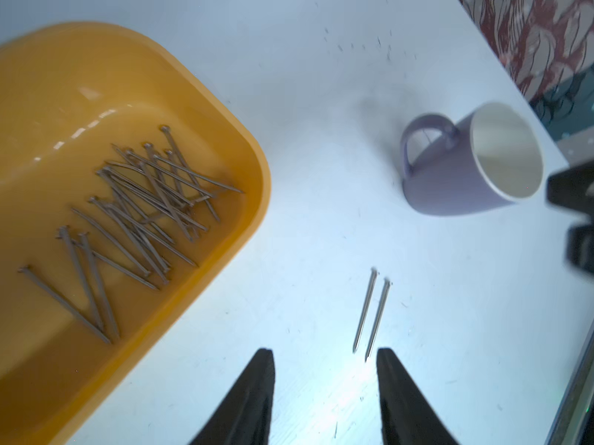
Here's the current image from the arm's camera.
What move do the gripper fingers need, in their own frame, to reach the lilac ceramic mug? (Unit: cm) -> The lilac ceramic mug is 11.1 cm right, 3.3 cm up and 11.9 cm forward.
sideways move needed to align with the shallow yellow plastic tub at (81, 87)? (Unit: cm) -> 17.2 cm left.
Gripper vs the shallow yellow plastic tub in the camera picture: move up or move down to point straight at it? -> Should be up.
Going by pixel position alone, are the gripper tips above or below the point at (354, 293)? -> In the image, the gripper tips are below the point at (354, 293).
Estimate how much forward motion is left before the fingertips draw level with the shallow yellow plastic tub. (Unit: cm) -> About 13.0 cm.
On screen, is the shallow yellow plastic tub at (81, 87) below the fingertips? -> No.
